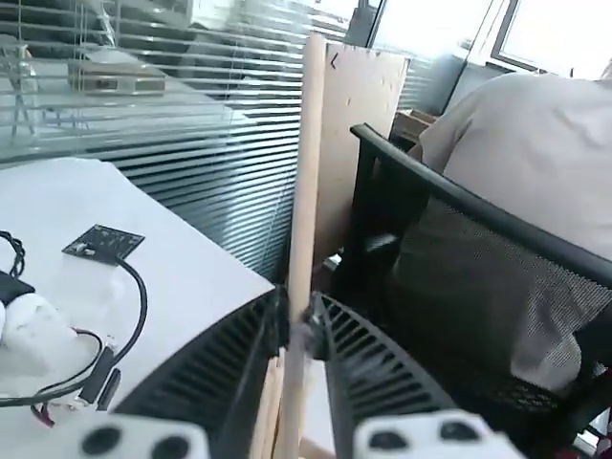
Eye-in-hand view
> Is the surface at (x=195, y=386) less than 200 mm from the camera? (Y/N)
Y
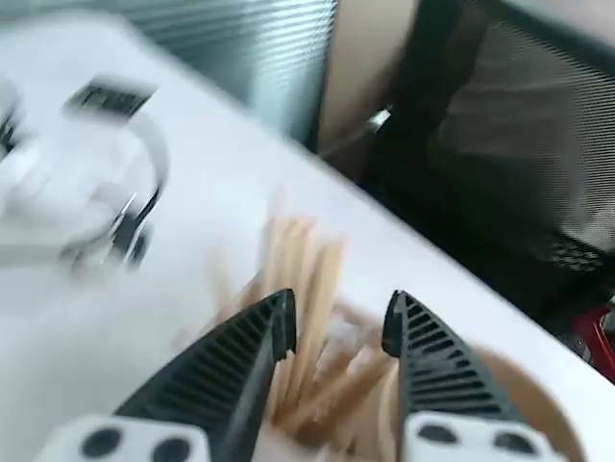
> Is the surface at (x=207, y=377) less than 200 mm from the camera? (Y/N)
Y
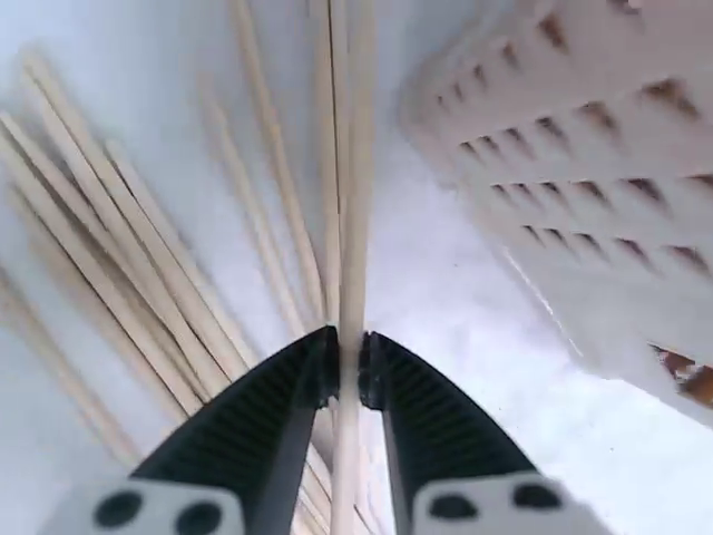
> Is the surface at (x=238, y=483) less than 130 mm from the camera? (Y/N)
Y
